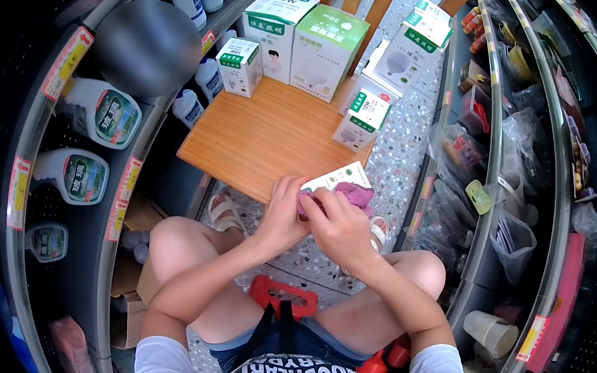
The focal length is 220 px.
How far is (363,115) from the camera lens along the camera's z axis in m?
0.33

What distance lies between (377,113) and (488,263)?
1.653 ft

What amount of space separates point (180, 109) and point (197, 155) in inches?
8.97

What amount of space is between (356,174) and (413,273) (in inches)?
8.94

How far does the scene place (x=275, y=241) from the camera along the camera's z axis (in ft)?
1.04

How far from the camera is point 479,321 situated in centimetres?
32.4

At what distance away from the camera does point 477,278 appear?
399mm

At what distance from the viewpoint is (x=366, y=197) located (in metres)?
0.35

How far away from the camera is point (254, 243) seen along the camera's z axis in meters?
0.32

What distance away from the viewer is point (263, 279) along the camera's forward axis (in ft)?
2.46

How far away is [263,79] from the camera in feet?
1.49

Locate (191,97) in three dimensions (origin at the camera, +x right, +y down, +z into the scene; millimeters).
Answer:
(-307, -253, 546)

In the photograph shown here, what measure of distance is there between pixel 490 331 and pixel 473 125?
34.55 inches

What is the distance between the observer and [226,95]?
1.456 ft

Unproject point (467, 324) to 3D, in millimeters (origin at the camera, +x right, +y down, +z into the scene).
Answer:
(431, 359, 371)

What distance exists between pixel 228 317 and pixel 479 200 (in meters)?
0.70

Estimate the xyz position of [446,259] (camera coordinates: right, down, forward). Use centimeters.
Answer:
(51.8, 25.5, 63.1)

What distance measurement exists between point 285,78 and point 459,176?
785 millimetres
